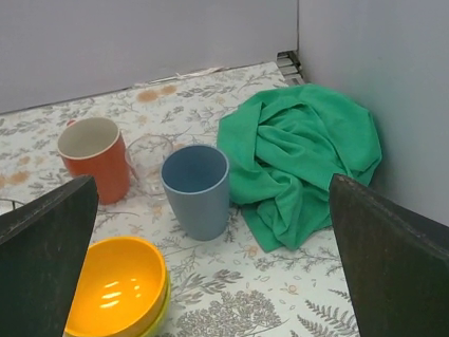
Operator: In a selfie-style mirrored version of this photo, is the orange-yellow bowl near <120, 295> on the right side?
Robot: yes
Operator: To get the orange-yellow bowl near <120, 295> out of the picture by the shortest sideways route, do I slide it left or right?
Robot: left
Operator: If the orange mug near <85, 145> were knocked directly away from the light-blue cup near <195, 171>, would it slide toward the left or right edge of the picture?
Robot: left
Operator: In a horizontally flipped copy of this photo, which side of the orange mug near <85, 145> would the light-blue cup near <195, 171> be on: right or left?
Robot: left
